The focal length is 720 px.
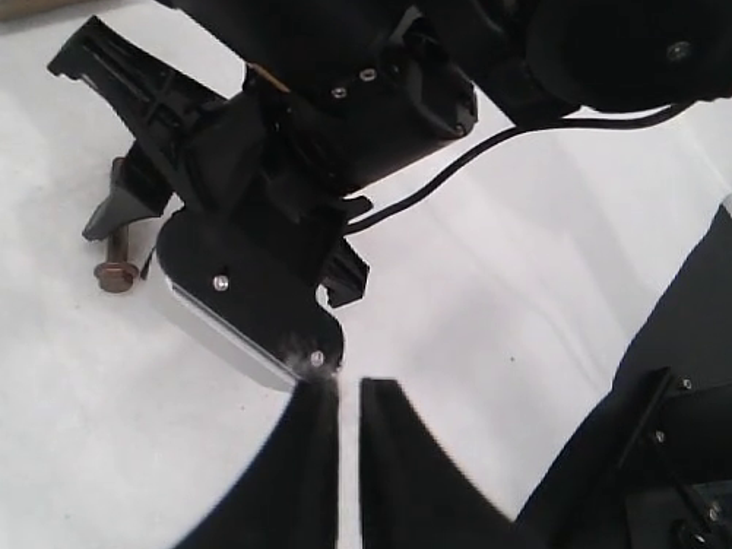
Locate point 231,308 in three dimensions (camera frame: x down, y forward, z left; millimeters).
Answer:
(11, 226, 42)

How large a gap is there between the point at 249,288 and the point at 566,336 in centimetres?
36.6

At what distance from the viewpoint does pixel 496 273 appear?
1.711ft

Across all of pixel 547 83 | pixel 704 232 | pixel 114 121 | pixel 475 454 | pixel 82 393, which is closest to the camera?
pixel 547 83

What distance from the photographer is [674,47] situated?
0.18 m

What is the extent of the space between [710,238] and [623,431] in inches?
11.71

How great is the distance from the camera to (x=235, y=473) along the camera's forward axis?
35.8 centimetres

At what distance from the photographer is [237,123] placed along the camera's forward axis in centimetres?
23.5

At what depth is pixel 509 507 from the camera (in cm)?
45.3

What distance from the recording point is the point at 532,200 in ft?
1.90

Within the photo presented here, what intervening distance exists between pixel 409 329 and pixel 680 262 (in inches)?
13.94

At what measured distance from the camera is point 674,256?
26.97 inches

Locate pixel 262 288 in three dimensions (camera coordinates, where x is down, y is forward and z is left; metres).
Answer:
(0.005, 0.234, 0.034)

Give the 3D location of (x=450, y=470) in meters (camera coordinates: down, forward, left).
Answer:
(0.023, 0.088, -0.010)

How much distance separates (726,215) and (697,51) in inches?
26.61

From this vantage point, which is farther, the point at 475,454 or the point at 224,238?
the point at 475,454

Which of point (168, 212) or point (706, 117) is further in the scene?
point (706, 117)

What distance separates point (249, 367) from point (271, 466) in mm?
152

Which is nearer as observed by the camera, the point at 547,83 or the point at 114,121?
the point at 547,83

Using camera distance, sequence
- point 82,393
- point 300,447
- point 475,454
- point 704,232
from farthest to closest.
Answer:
1. point 704,232
2. point 475,454
3. point 82,393
4. point 300,447

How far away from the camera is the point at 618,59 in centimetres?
18.9

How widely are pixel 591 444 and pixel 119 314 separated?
1.119 ft

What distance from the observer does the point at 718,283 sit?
72.2 cm
